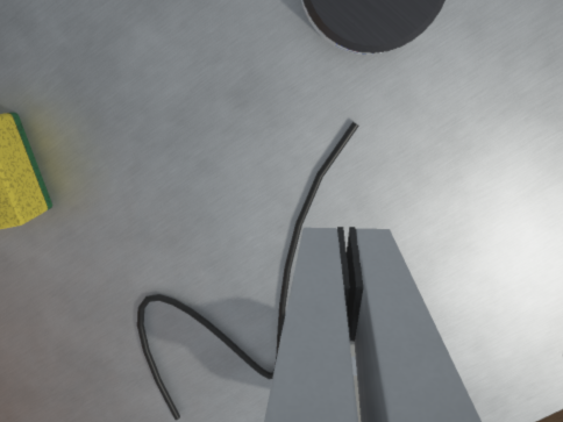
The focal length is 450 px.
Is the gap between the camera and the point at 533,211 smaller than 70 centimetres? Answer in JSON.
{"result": true}
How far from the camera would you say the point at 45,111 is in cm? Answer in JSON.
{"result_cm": 30.7}
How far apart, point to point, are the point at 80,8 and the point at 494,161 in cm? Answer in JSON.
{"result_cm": 29.1}
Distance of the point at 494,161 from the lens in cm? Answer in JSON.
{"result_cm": 30.3}
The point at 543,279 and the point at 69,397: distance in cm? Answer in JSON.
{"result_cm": 39.4}
